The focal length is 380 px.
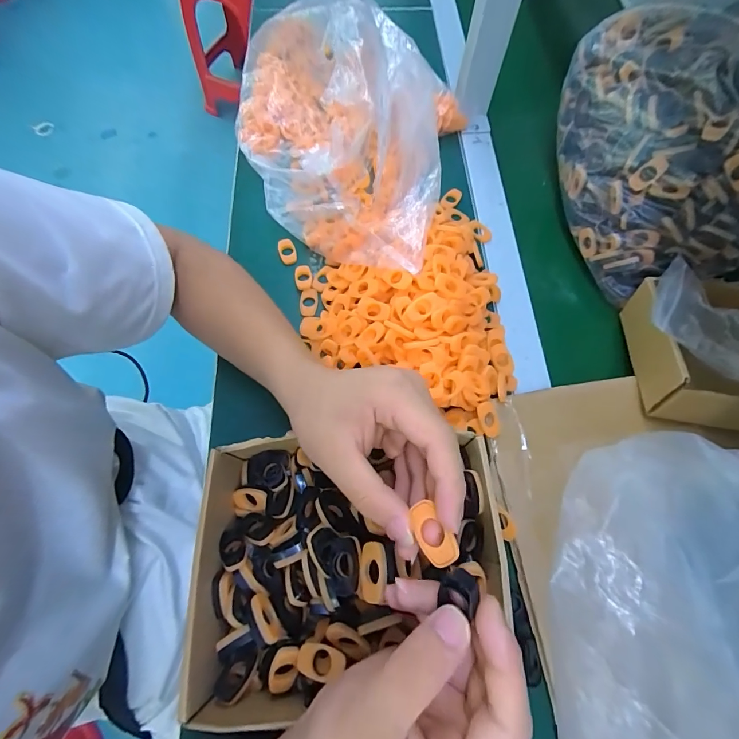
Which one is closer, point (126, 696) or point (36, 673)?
point (36, 673)

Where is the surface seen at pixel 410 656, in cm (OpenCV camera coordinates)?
(1.8, 12.7, 16.7)

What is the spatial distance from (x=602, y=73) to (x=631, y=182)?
12.1 cm

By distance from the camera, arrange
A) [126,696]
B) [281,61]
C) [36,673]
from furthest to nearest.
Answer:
1. [281,61]
2. [126,696]
3. [36,673]

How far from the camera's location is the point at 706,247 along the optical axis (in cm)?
38.1

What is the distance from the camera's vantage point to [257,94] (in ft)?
1.653

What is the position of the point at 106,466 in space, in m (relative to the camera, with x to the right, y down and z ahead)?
(-0.226, 0.083, 0.324)

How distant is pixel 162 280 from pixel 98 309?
5.7 cm

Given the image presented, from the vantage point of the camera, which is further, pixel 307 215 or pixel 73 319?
pixel 307 215

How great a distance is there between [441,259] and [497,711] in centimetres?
33.4

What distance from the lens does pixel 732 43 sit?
333mm

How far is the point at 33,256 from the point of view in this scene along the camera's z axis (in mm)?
225

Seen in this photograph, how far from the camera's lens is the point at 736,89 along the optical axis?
328 millimetres

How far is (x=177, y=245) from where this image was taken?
344 mm

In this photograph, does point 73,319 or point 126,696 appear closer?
point 73,319

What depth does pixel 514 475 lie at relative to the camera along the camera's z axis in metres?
0.347

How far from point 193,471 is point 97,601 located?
15.5cm

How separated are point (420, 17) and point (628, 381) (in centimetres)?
70.9

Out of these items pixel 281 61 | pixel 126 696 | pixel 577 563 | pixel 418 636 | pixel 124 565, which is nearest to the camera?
pixel 418 636

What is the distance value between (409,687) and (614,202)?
45.9cm

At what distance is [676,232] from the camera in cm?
38.5

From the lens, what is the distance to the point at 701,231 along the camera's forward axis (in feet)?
1.217

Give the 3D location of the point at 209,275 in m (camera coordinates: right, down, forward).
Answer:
(-0.142, -0.084, 0.336)
